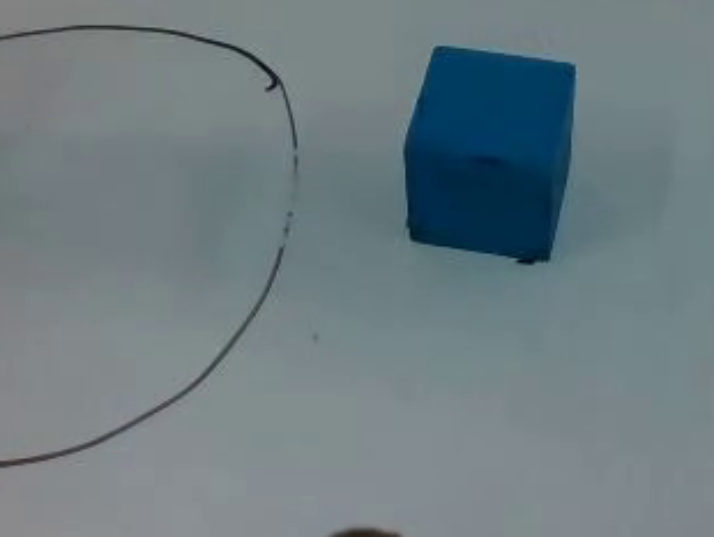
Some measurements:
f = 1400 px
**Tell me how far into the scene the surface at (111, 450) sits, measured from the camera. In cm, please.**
Maybe 44.3 cm.

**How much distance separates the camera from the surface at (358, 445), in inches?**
It's about 17.1 in away.

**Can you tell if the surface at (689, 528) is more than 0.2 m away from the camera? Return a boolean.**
true

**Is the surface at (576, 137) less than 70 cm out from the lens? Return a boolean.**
true

